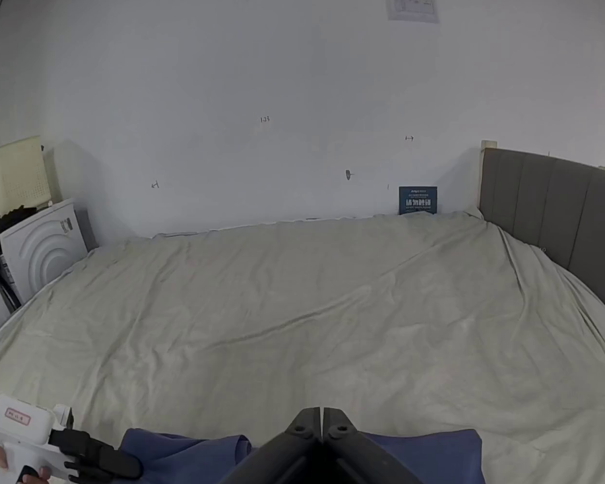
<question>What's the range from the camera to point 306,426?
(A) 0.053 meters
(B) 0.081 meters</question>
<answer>(B)</answer>
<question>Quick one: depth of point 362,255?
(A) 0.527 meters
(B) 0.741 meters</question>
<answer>(B)</answer>
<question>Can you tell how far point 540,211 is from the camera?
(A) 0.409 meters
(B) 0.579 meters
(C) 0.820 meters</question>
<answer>(B)</answer>
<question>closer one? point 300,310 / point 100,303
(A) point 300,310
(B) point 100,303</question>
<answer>(A)</answer>
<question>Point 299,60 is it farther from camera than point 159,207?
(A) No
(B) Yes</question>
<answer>(A)</answer>
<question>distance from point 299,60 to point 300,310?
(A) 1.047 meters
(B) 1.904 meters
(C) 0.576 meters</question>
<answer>(A)</answer>
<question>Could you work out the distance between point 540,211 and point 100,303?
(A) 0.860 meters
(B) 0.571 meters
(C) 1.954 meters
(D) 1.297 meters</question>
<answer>(D)</answer>
